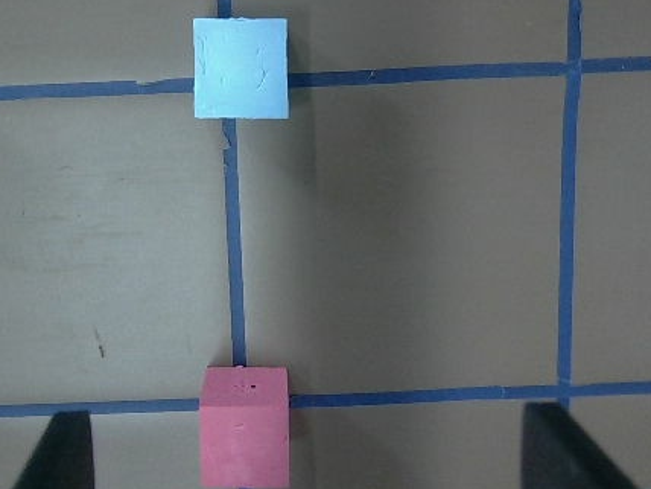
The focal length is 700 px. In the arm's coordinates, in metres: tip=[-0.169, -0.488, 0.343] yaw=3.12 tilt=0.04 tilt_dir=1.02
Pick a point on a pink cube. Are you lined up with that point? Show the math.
Pink cube: pixel (245, 431)
Where the gripper would land: (275, 178)
Error right in the picture ≈ -0.023 m
Error up in the picture ≈ -0.169 m
Picture right, in the arm's axes = (cos(yaw), sin(yaw)) = (cos(3.12), sin(3.12)) = (-1.000, 0.022)
Picture up, in the arm's axes = (-sin(yaw), cos(yaw)) = (-0.022, -1.000)
Move = error right × picture right + error up × picture up = -0.023 × (-1.000, 0.022) + (-0.169) × (-0.022, -1.000) = (0.027, 0.168) m
Goal = tip + move = (-0.169, -0.488) + (0.027, 0.168) = (-0.142, -0.320) m
Length of the move = √(0.027² + 0.168²) = 0.170 m
Lined up (within 0.02 m)? 0.170 ≥ 0.02, so no
